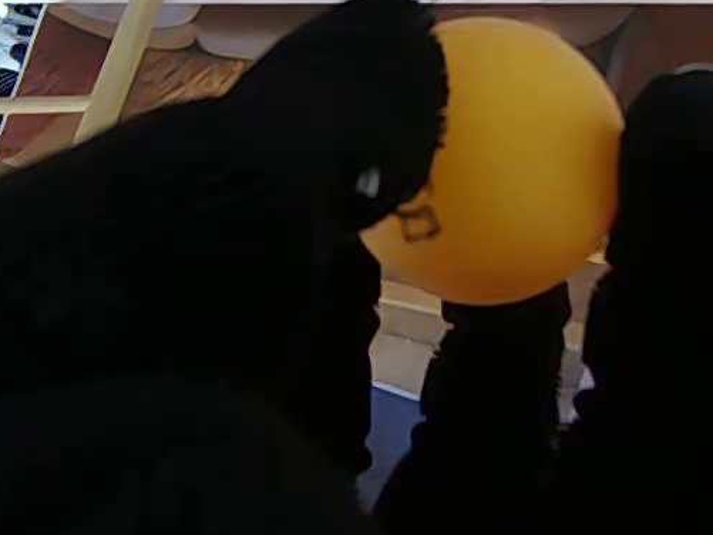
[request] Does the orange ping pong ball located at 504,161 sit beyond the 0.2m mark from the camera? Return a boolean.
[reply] false
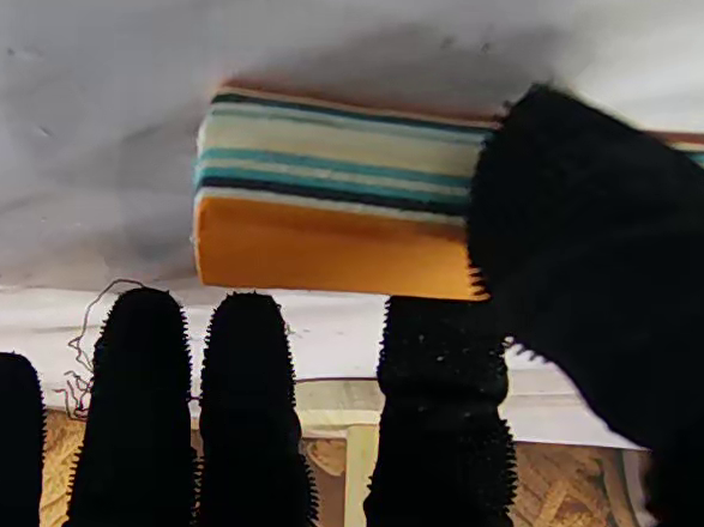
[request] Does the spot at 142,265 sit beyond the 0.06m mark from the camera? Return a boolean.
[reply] true
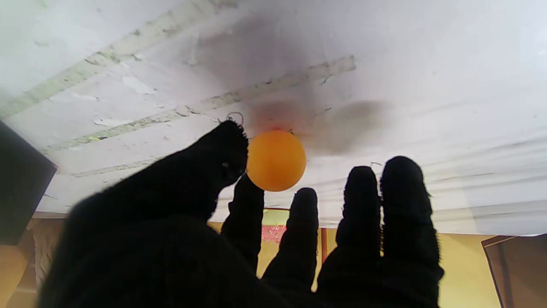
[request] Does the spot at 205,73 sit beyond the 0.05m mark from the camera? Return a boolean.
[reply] true
